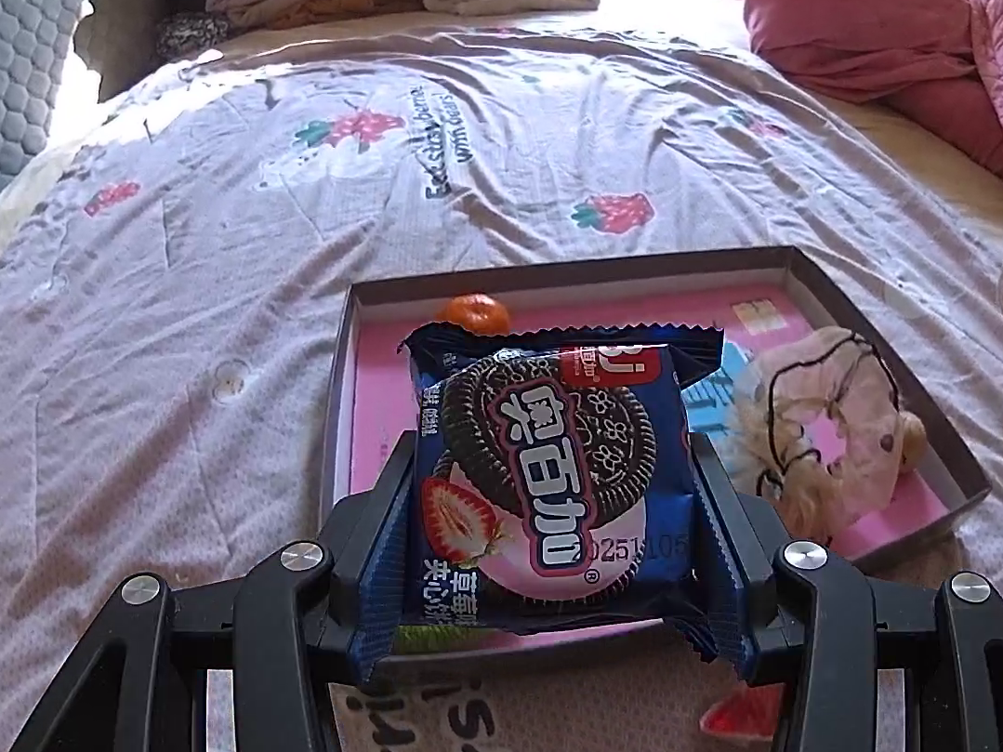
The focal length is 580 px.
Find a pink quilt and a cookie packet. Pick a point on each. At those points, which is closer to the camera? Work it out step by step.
Pink quilt: pixel (999, 68), depth ≈ 60.6 cm
Cookie packet: pixel (550, 512), depth ≈ 9.4 cm
Depths: 9.4 < 60.6
Closer to the camera: cookie packet
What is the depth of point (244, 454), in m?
0.255
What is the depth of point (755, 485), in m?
0.225
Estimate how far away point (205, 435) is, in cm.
25.6
